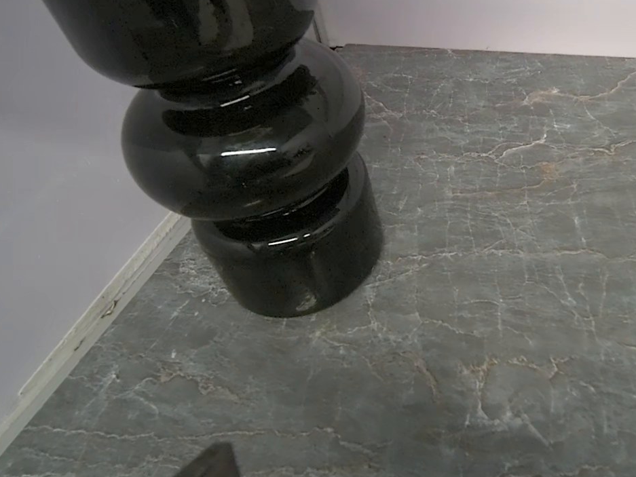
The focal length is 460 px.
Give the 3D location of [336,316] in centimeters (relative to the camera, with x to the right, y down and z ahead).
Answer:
(1.2, 3.8, 24.9)

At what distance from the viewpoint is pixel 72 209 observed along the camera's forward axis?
316mm

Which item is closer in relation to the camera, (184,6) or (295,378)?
(184,6)

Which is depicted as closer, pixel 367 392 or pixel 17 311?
pixel 367 392

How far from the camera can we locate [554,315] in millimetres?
207

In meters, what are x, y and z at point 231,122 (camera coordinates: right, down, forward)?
(-0.032, -0.044, 0.201)

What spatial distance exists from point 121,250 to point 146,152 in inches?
5.36

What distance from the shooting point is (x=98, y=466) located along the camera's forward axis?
0.24m

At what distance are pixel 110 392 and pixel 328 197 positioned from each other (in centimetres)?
13.5

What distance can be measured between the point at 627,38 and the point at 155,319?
1.384 ft

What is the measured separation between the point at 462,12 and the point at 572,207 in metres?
0.26

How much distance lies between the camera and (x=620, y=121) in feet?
0.92

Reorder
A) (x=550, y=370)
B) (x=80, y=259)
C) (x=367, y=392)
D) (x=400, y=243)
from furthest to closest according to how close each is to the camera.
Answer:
1. (x=80, y=259)
2. (x=400, y=243)
3. (x=367, y=392)
4. (x=550, y=370)

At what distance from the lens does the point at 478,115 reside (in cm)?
33.0

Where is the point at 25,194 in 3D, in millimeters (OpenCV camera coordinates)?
(-146, -23, 297)

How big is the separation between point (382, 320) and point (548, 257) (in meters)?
0.10

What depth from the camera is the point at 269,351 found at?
0.25 metres

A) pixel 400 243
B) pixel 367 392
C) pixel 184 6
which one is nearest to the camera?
pixel 184 6

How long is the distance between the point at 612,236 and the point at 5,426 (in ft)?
1.03

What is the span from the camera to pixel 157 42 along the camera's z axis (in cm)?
17.4

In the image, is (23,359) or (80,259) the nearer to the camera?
(23,359)

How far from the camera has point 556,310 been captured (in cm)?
20.8

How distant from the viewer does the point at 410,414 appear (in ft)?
0.66
